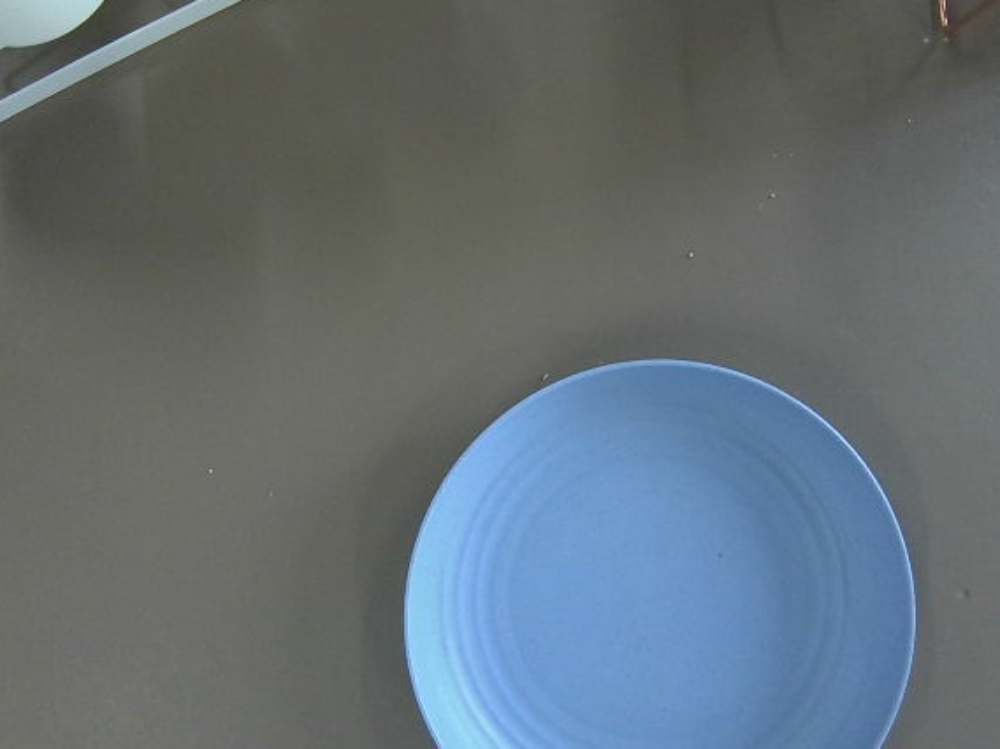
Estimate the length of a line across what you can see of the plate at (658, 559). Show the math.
True span ≈ 22.0 cm
Edge pixels: (413, 554), (905, 554)
Span in pixels = 905 − 413 = 492 px
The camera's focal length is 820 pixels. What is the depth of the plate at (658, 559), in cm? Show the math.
Distance from the camera = focal length × true span / span in pixels = 820 × 22.0 / 492 = 36.7 cm
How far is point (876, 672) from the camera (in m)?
0.368
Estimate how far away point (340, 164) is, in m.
0.384
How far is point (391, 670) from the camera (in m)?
0.382
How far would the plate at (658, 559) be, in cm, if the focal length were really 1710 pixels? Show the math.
Distance from the camera = focal length × true span / span in pixels = 1710 × 22.0 / 492 = 76.5 cm
